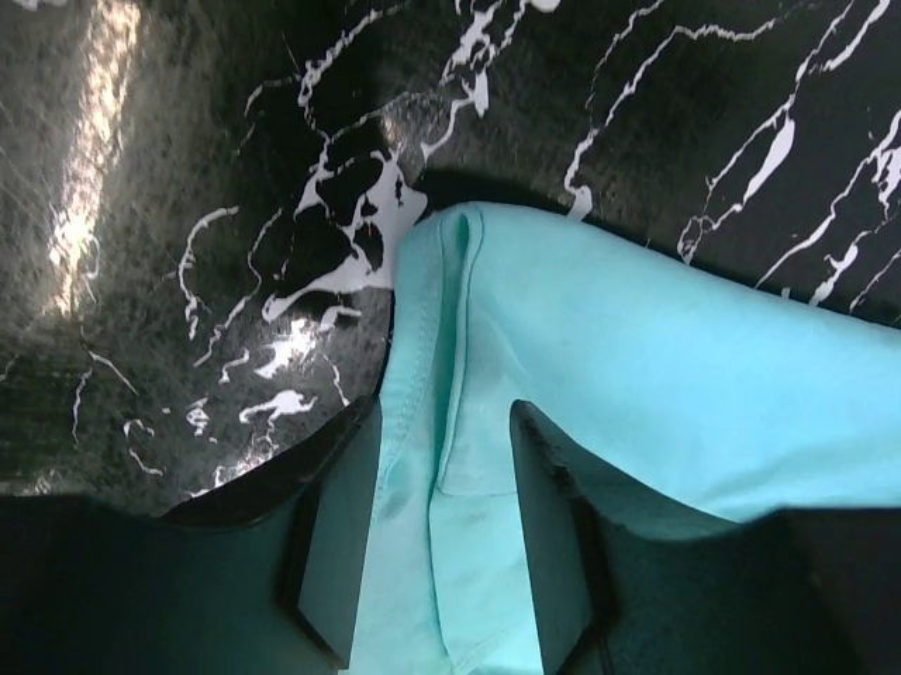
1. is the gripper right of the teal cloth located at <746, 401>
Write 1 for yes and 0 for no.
0
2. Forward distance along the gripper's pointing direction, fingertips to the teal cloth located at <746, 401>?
approximately 0.05 m
